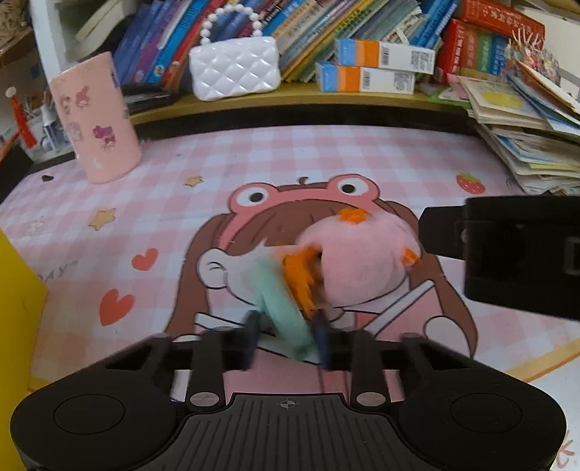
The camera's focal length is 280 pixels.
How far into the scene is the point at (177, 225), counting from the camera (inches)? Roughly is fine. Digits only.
9

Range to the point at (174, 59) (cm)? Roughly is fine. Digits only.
37

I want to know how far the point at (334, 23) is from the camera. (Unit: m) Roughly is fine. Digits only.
0.33

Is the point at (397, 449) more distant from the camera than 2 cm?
yes

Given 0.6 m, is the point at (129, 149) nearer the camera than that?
yes

